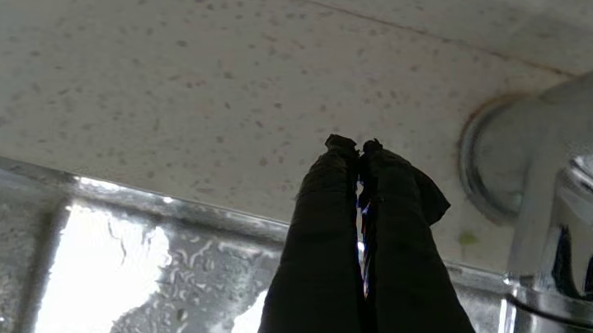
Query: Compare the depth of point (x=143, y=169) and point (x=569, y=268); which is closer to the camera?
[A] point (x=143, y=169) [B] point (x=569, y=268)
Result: B
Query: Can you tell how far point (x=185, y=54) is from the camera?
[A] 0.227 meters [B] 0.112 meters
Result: A
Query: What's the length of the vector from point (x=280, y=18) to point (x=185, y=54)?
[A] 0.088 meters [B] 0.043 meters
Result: B
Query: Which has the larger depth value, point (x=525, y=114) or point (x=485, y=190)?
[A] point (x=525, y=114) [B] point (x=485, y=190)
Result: B
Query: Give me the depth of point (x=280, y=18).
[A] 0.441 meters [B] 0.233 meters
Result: B
